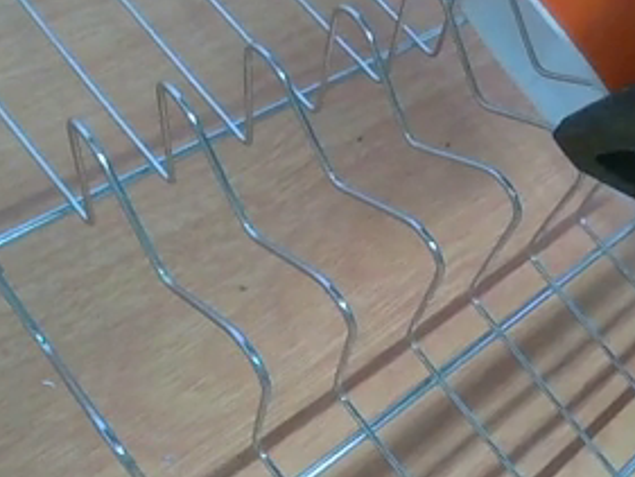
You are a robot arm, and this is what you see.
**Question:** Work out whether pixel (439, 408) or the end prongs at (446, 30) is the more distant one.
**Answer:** Given pixel (439, 408) and the end prongs at (446, 30), the farther one from the lens is the end prongs at (446, 30).

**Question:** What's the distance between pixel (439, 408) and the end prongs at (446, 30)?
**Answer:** The distance separating pixel (439, 408) and the end prongs at (446, 30) is roughly 17.5 cm.

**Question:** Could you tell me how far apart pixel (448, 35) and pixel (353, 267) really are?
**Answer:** The Euclidean distance from pixel (448, 35) to pixel (353, 267) measures 13.2 cm.

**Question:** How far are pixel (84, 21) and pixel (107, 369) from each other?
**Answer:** In the real scene, pixel (84, 21) and pixel (107, 369) are separated by 14.3 cm, point to point.

